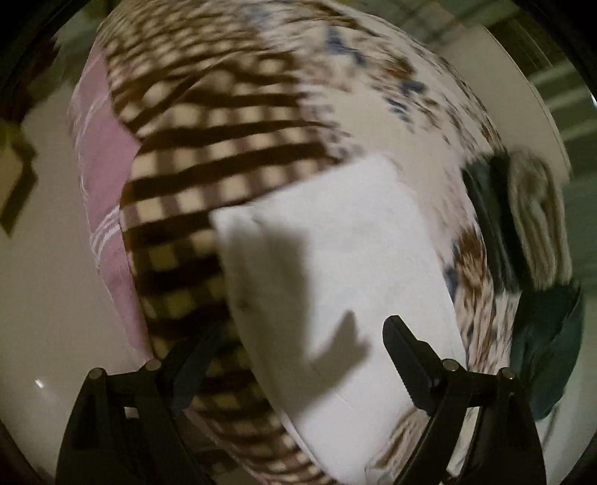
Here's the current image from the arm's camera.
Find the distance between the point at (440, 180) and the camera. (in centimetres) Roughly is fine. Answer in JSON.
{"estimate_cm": 29}

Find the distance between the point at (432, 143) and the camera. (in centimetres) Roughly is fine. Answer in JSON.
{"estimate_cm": 30}

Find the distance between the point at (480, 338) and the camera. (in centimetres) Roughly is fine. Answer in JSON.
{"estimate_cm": 32}

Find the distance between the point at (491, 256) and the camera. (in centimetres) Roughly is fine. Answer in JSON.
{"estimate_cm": 33}

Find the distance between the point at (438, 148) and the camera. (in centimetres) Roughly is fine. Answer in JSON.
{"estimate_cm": 31}

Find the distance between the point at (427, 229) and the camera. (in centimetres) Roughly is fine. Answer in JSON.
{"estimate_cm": 24}

